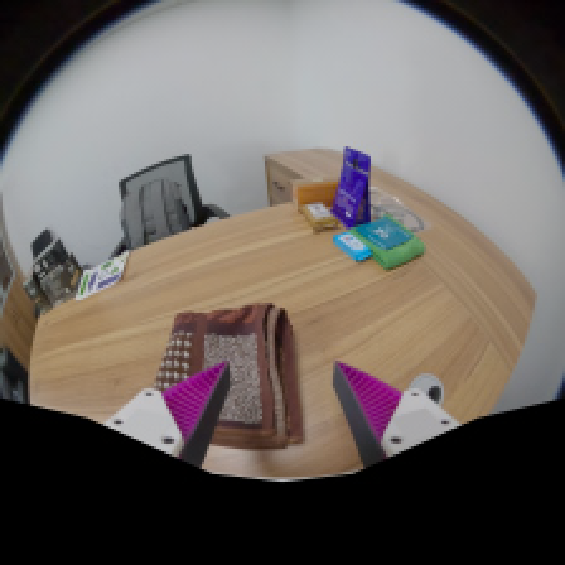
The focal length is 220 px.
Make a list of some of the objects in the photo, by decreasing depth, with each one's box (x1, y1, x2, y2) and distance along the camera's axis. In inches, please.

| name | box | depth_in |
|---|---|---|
| wooden cabinet | [265, 156, 300, 204] | 42.1 |
| black office chair | [111, 154, 230, 257] | 35.9 |
| gray backpack | [121, 179, 192, 250] | 32.2 |
| clear plastic container | [371, 187, 431, 232] | 24.5 |
| orange cardboard box | [293, 179, 338, 209] | 22.3 |
| purple bag | [333, 146, 371, 230] | 19.4 |
| blue small packet | [356, 217, 414, 250] | 18.0 |
| blue small packet | [333, 232, 373, 262] | 17.9 |
| green wipes package | [351, 217, 426, 270] | 16.8 |
| brown folded cloth | [156, 303, 303, 449] | 8.5 |

